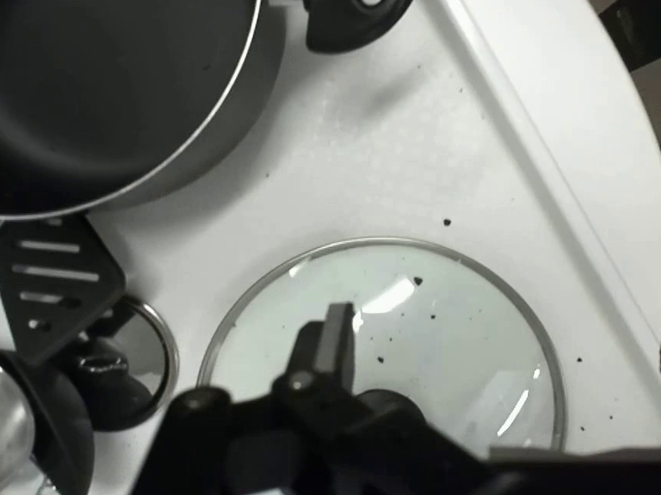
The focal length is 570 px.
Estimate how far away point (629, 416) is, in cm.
39.5
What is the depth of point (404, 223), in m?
0.384
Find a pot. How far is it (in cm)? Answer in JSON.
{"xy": [88, 87], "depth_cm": 37.4}
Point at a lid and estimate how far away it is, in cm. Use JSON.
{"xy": [451, 341], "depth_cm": 39.0}
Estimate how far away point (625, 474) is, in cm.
9.3
